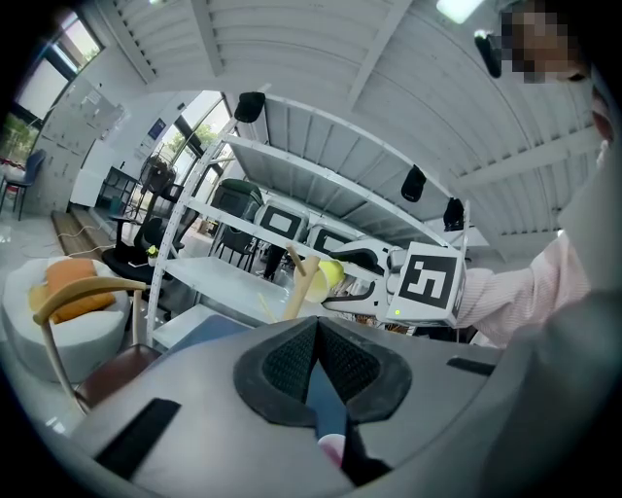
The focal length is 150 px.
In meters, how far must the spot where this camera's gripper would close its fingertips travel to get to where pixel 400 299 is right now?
0.084

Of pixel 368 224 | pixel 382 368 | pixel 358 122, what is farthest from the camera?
pixel 358 122

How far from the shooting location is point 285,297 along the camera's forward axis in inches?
40.75

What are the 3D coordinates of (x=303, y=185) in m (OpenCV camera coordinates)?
(-0.079, -0.431, 0.982)

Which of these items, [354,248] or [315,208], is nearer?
[354,248]

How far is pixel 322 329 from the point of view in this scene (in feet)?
0.328

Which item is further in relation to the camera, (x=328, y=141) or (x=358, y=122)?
(x=358, y=122)

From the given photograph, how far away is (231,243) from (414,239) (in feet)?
6.894

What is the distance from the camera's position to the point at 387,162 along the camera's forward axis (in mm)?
927

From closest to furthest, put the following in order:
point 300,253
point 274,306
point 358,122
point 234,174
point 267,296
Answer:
point 300,253, point 274,306, point 267,296, point 358,122, point 234,174

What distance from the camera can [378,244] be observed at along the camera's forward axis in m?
0.213

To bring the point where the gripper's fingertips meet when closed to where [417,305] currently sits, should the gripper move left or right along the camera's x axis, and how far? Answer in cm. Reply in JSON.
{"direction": "right", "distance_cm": 8.9}

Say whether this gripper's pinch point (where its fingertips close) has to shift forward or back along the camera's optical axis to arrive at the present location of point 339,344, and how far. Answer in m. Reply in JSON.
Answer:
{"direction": "back", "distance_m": 0.028}

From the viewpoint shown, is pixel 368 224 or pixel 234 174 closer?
pixel 368 224

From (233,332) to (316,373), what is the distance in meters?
0.297

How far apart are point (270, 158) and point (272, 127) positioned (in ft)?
1.951

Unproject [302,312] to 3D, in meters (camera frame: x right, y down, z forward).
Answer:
(-0.076, 0.415, 0.870)

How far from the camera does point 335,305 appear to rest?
0.210 metres

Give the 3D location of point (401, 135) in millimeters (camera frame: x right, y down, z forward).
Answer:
(1086, -1389, 1410)

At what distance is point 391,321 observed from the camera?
0.454 feet

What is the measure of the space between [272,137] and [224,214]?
969 mm

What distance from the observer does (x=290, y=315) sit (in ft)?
0.639

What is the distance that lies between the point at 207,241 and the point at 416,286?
506.9 centimetres

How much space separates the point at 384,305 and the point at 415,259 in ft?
0.231

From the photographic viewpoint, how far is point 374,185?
1.276 metres

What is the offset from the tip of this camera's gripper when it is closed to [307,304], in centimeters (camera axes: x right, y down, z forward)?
(-6.3, 38.3, 94.0)

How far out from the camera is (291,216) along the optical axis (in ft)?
2.773
